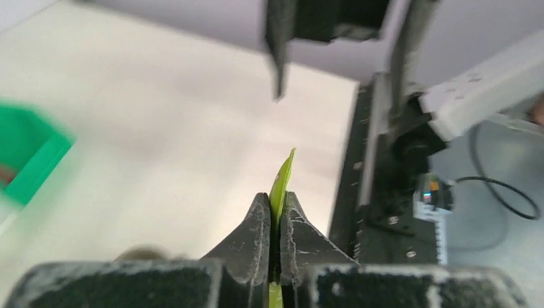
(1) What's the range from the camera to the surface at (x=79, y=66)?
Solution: 65.1 cm
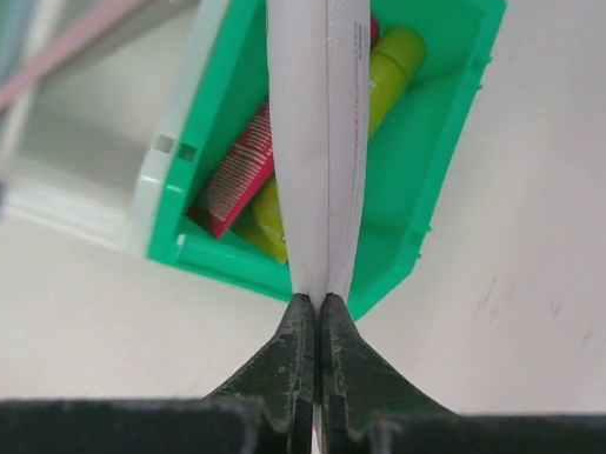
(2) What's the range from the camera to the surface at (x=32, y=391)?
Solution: 28.6 cm
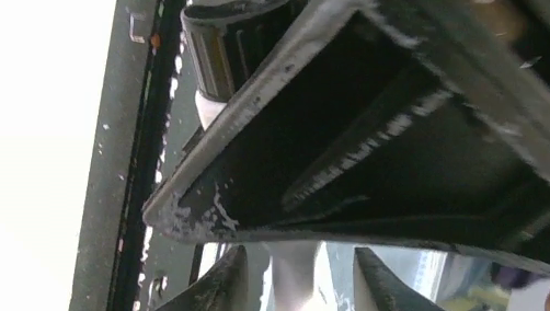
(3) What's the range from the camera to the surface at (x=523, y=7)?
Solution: 7.1 cm
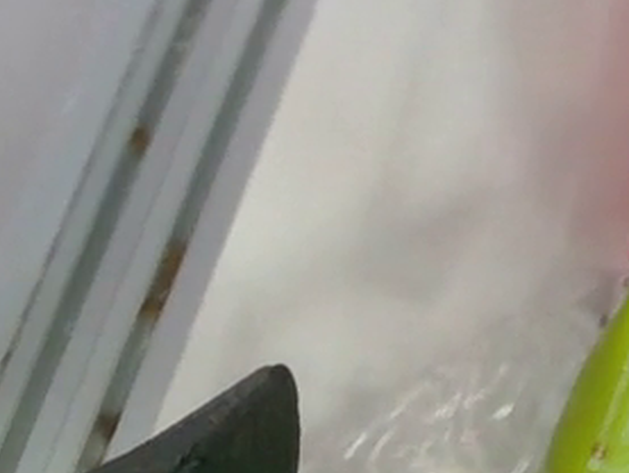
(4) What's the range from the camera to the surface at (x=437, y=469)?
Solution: 32.3 cm
